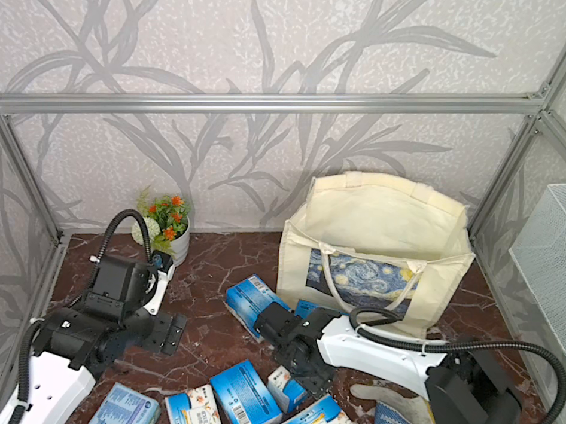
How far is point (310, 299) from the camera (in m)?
1.020
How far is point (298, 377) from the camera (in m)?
0.793
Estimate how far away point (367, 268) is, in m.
0.917
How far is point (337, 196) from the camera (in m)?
0.965
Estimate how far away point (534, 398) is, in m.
0.927
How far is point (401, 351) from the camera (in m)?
0.552
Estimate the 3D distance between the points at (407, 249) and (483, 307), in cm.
25.3
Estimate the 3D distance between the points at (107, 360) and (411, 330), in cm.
71.6
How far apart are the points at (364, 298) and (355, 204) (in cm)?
21.2
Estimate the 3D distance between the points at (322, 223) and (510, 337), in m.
0.511
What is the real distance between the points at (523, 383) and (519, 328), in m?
0.187
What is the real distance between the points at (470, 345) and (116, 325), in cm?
42.4
